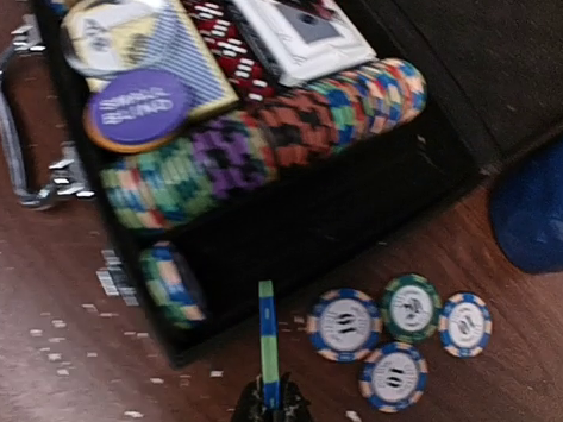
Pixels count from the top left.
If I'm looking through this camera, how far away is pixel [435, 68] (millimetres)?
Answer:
The depth is 228 mm.
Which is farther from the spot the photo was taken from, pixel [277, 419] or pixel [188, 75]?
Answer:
I think pixel [188, 75].
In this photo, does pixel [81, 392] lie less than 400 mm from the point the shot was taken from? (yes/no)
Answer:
yes
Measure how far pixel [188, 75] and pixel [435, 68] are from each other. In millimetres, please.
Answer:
Approximately 149 mm.
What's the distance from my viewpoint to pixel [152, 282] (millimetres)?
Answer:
Pixel [152, 282] sits about 152 mm away.
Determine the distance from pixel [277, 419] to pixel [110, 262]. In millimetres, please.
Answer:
Straight line: 111 mm.
